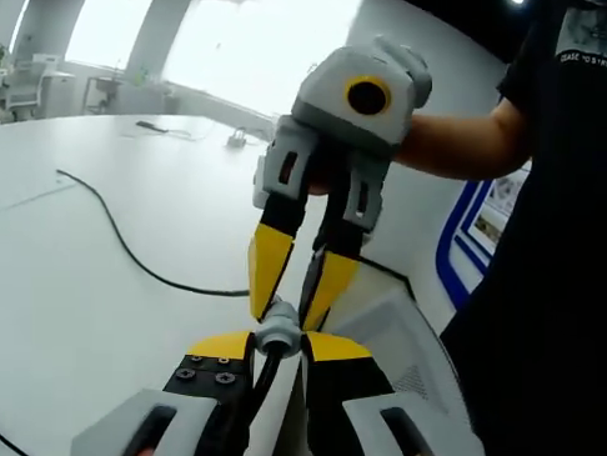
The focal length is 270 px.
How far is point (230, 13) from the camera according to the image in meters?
2.061

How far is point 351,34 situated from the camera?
195.6 cm

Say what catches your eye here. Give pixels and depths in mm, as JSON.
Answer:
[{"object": "grey gland", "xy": [279, 325], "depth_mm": 111}]

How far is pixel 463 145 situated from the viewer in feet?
0.919

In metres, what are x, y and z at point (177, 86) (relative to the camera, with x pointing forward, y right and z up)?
(2.405, -1.379, 1.583)

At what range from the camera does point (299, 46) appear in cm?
211.6

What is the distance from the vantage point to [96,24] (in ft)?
6.973

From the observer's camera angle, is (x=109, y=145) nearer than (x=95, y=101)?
Yes

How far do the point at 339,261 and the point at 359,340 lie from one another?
0.230 metres

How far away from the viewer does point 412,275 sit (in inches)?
100.86

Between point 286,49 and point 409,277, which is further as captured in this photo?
point 409,277

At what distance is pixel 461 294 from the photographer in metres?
1.645

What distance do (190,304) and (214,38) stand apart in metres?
2.939

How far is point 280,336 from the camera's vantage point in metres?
0.108

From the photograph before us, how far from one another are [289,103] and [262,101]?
26.9cm

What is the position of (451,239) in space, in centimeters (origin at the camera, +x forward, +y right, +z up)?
(202.8, 128.4, -11.0)

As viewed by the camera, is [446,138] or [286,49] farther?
[286,49]

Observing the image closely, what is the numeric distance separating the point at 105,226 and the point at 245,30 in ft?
8.822
